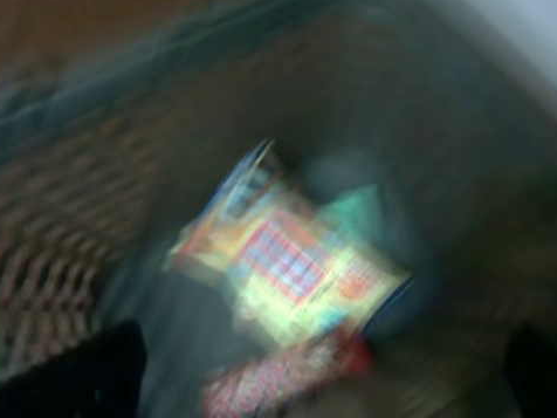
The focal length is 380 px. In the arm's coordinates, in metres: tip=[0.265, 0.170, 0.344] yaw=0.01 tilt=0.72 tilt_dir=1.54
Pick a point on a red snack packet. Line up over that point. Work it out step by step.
Red snack packet: pixel (254, 388)
Where the gripper would land: (311, 319)
Error right in the image: about -0.056 m
Error up in the image: about -0.068 m
Image right, in the arm's axes = (cos(yaw), sin(yaw)) = (cos(0.01), sin(0.01)) = (1.000, 0.010)
Image up, in the arm's axes = (-sin(yaw), cos(yaw)) = (-0.010, 1.000)
Move = error right * image right + error up * image up = -0.056 * (1.000, 0.010) + (-0.068) * (-0.010, 1.000) = (-0.055, -0.069) m
Target = tip + move = (0.265, 0.170) + (-0.055, -0.069) = (0.210, 0.101) m
Length of the move = sqrt((-0.055)^2 + (-0.069)^2) = 0.088 m
Lined up before moving (within 0.02 m)? 0.088 >= 0.02, so no
